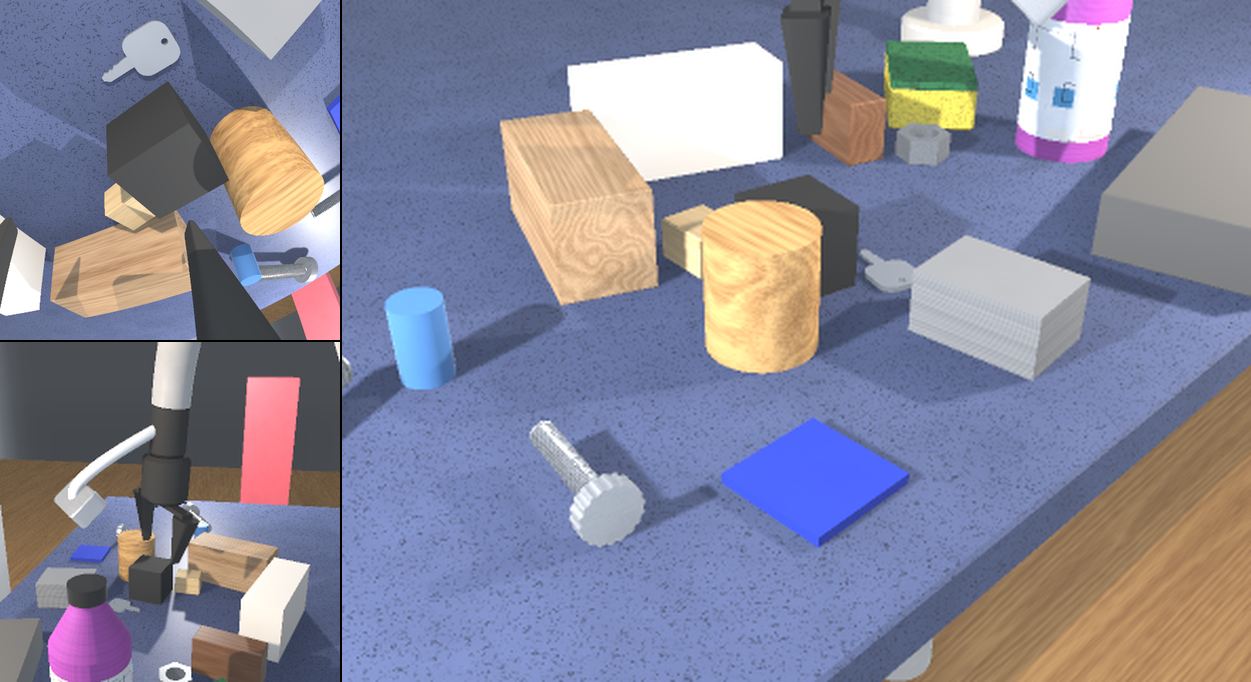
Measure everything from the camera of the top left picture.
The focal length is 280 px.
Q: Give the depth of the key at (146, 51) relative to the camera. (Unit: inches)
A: 5.7 in
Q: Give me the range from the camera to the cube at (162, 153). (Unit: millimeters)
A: 137 mm
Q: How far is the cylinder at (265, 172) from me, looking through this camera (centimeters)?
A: 14.6 cm
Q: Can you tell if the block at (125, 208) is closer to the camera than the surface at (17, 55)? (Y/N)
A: N
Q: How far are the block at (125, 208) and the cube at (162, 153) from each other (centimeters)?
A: 7.2 cm
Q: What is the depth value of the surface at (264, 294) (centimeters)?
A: 45.9 cm
